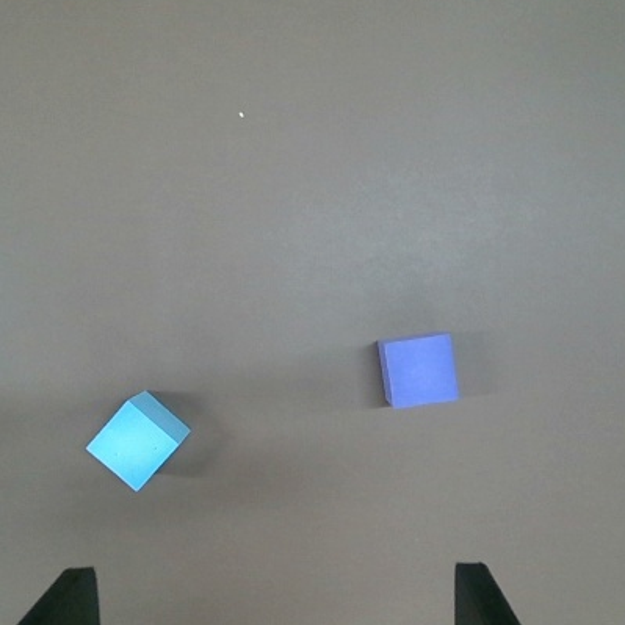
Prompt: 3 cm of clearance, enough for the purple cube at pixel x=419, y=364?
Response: nope

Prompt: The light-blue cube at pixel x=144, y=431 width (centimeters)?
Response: 7.3 cm

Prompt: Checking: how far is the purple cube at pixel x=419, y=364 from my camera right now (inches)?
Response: 21.0 in

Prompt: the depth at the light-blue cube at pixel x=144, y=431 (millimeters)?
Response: 540 mm

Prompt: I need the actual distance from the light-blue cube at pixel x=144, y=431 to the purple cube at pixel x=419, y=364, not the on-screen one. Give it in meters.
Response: 0.251 m

